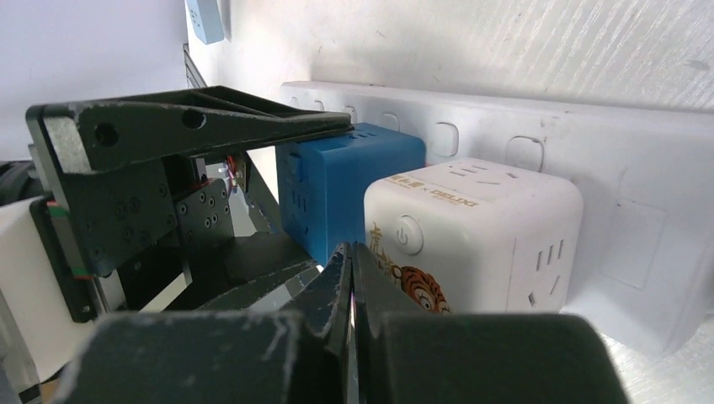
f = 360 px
Does the white cube @ (471, 228) fall at a range of less than 20 centimeters from the camera? Answer: yes
please estimate depth for the spot at pixel (66, 227)
Use cm. No need to be exact. Tell me briefly. Answer: Somewhere near 12 centimeters.
Say whether the strip @ (639, 168) is located less than 6 centimeters from the camera that shot this. Answer: no
What's the distance to the blue cube @ (354, 185) from the camera position? Use cm. No need to be exact. Tell me briefly. Answer: Around 17 centimeters.
Please identify which of the spot at pixel (122, 270) and the spot at pixel (601, 230) is nearest the camera. Tell me briefly. Answer: Going with the spot at pixel (601, 230).
